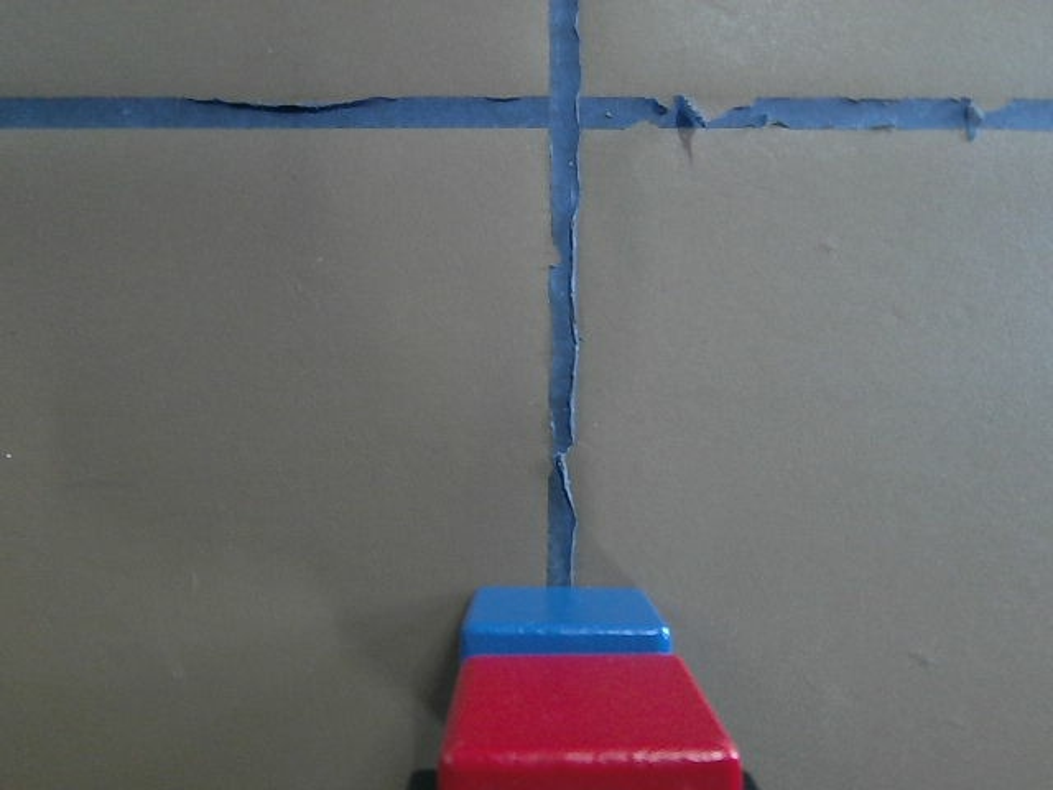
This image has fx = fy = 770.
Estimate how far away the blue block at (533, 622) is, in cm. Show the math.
Actual span ≈ 5.0 cm
Opposite edges: (463, 626), (660, 617)
Apparent span = sqrt((660 - 463)^2 + (626 - 617)^2) = 197 px
Distance = focal length * actual span / apparent span = 770 * 5.0 / 197 = 19.5 cm
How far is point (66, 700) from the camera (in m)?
0.226
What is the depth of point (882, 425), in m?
0.231
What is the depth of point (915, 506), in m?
0.230
